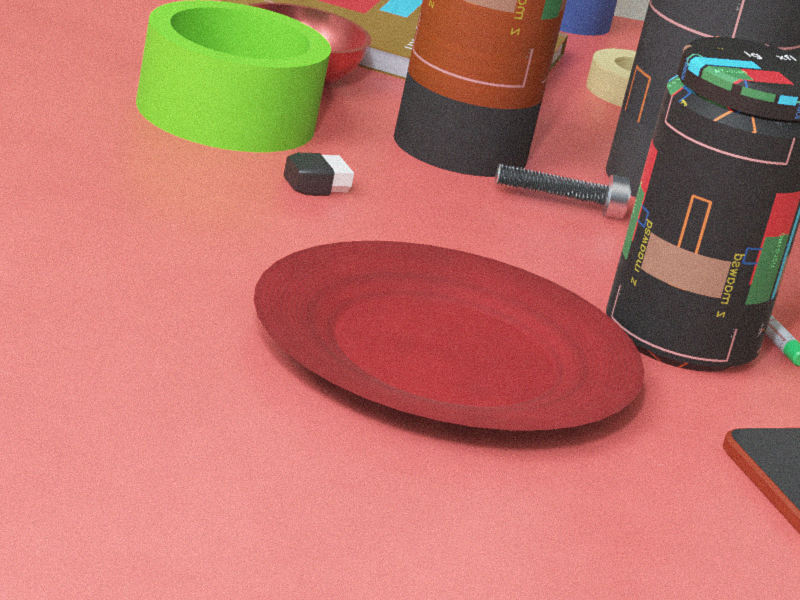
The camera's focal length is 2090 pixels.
Does the jar at column 714, row 208 sit beyond the 50 centimeters mark from the camera? Write 1 for yes and 0 for no.
1
Guess how far point column 656, row 97 is from the lens. (in cm) Round it.
~113 centimeters
Is point column 281, row 0 located more distant from the camera compared to the plug at column 317, row 174? Write 1 for yes and 0 for no.
1
What distance is the bolt at column 571, row 188 from the camera at (cm)? Round it.
~111 centimeters
Checking: how far is point column 792, row 258 from my camera right now (cm)? Round it.
~112 centimeters
Could you tell me how far apart point column 589, row 450 and the jar at column 714, row 208 really are (cm)? Round it.
~13 centimeters
